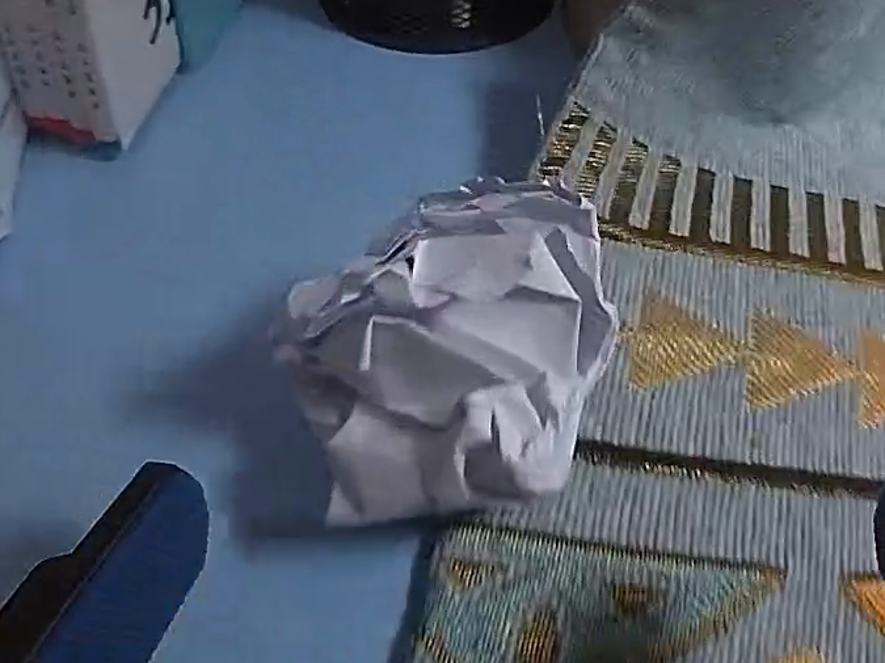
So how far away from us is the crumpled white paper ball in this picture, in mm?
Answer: about 118mm
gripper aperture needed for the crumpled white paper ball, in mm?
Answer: about 55mm
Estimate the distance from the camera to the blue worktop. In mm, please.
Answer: about 151mm
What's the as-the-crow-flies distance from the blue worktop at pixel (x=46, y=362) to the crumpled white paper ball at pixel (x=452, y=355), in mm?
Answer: about 100mm
